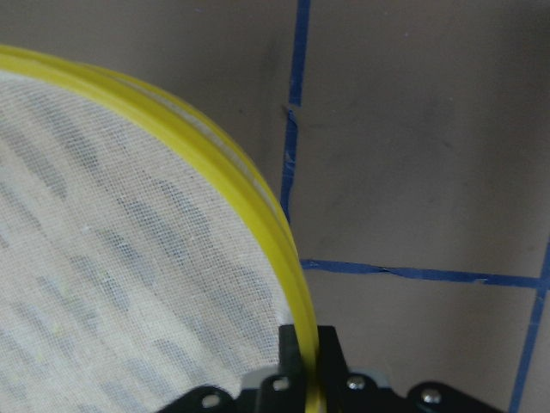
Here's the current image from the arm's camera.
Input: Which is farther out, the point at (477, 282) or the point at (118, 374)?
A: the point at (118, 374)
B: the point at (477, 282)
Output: B: the point at (477, 282)
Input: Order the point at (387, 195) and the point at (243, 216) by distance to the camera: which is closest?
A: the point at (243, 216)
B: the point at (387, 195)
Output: A: the point at (243, 216)
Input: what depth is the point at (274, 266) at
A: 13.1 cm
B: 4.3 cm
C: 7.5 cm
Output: A: 13.1 cm
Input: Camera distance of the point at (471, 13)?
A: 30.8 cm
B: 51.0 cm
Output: A: 30.8 cm
